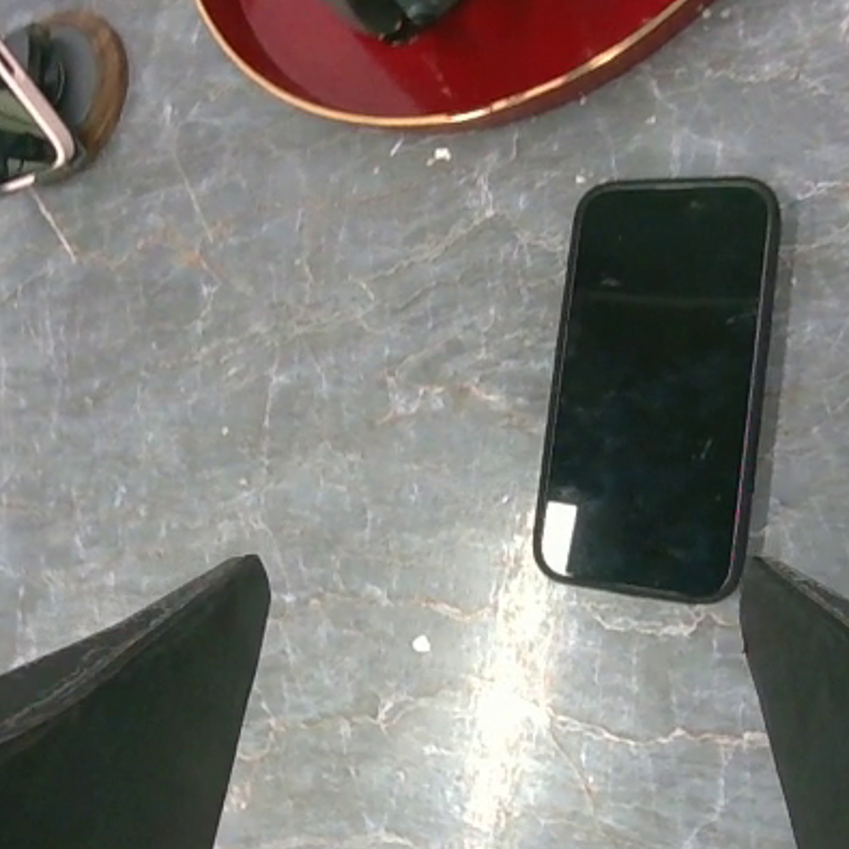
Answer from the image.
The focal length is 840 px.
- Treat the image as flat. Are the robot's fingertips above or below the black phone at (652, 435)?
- below
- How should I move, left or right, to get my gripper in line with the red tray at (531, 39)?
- right
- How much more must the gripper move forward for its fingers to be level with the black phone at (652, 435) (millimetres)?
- 118 mm
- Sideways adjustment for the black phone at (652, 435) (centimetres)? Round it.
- right: 5 cm
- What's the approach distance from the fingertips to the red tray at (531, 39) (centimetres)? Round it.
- 27 cm
